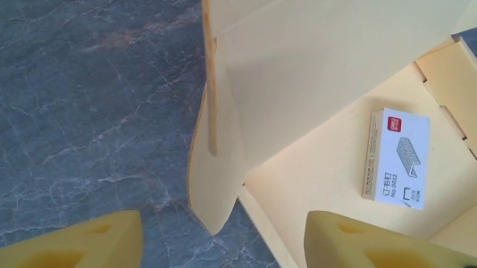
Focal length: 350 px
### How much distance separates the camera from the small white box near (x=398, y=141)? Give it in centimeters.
20.9 centimeters

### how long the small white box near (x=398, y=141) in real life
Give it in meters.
0.055 meters

